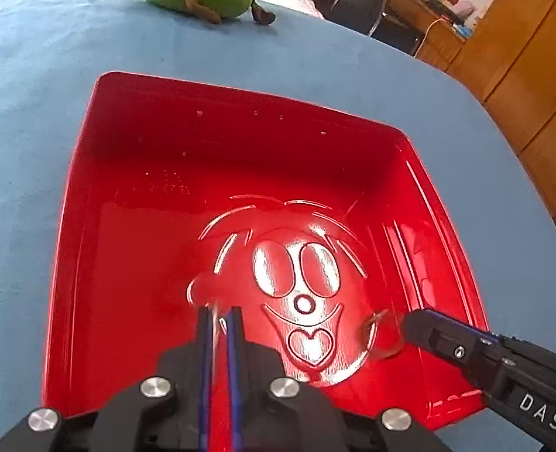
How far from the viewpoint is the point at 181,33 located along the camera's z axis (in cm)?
38.4

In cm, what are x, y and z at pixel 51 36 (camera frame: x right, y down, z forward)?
(-24.3, -21.8, 30.3)

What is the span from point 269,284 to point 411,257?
128 millimetres

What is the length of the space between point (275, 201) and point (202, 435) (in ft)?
0.751

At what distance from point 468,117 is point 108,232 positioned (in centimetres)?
68.4

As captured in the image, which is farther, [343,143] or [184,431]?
[343,143]

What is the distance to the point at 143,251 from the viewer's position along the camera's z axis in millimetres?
215

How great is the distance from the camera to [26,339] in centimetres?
15.4

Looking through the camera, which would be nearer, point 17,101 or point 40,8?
point 17,101

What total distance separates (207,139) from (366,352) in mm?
195

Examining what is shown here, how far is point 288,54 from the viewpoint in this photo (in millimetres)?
446

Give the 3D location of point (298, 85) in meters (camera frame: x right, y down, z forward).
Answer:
(0.028, -0.165, 0.403)

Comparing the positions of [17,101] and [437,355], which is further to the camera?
[17,101]

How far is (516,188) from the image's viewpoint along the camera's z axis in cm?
55.3

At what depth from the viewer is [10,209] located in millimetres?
188

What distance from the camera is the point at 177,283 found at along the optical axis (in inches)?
8.39

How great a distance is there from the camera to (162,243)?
0.734 ft

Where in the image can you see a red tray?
[76,222]

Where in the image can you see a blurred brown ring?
[374, 333]
